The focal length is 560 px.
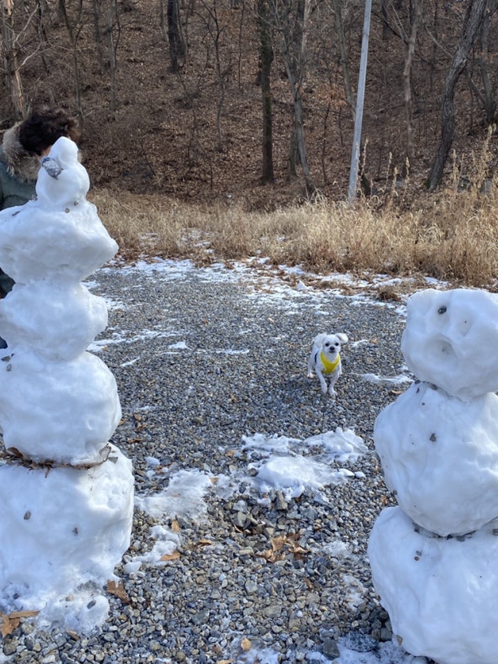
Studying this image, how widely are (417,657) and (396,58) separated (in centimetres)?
2290

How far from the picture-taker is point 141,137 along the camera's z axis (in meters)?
18.7

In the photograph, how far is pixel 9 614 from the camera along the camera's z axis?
7.07ft

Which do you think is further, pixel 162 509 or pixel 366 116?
pixel 366 116

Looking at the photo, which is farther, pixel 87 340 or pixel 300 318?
pixel 300 318

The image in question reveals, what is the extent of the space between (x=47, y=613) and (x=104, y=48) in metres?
23.6

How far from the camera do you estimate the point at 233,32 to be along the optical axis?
902 inches

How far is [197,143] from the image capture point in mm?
18130

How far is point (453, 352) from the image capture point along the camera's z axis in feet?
5.53

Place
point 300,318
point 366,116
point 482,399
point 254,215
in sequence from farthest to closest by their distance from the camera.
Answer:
point 366,116, point 254,215, point 300,318, point 482,399

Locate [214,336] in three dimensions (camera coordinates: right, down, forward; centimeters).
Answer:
(-33, 4, 541)

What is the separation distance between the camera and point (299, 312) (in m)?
6.10

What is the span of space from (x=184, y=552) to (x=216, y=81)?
21.1m

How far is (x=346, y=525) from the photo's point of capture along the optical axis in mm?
2788

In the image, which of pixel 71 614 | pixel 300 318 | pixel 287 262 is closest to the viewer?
pixel 71 614

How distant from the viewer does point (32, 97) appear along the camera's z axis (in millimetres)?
16499

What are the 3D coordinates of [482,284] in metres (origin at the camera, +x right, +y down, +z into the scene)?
(2.78, -0.56, 6.66)

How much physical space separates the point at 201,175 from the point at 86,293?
51.3 feet

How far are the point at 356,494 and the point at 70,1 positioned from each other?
84.3 ft

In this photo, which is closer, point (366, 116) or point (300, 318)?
point (300, 318)

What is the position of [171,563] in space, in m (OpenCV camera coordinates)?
(-0.34, 1.01, 2.49)

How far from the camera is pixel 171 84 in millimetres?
20928

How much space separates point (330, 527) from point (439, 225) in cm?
652
